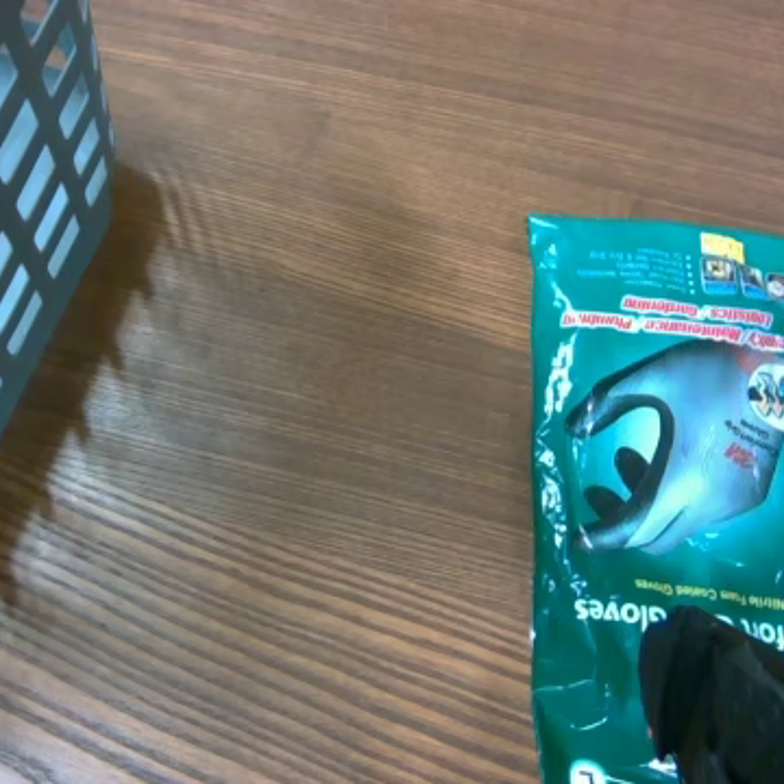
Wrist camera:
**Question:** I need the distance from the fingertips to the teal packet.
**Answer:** The distance from the fingertips to the teal packet is 10.1 inches.

